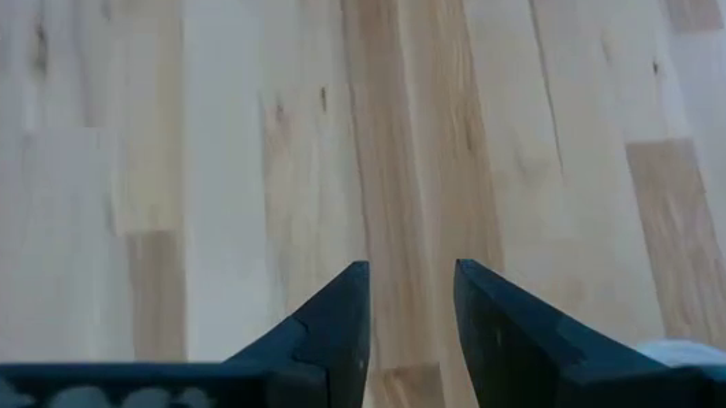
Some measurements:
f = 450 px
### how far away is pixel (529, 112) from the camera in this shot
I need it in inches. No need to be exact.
11

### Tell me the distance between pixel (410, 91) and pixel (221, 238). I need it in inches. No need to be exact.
6

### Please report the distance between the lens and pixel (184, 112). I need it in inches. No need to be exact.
10

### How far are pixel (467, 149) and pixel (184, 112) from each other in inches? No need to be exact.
7

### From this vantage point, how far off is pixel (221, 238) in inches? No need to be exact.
10

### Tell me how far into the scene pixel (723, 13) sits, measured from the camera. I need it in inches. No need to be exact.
12

